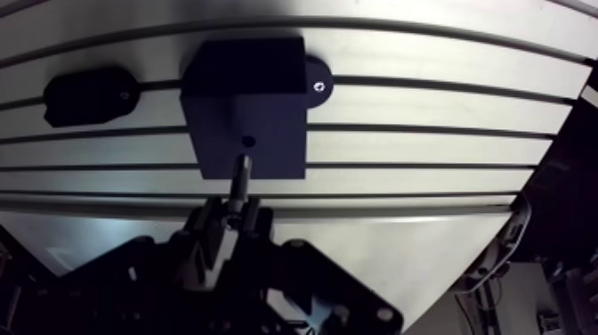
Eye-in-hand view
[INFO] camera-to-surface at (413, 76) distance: 10.0 inches.
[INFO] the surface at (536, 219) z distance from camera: 88.3 inches.
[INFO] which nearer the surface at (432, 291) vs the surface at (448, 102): The surface at (448, 102).
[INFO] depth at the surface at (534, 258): 109.6 inches.
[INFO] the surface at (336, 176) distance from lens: 13.8 inches.
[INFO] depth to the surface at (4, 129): 11.2 inches.
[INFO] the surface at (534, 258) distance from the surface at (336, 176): 138.5 inches.
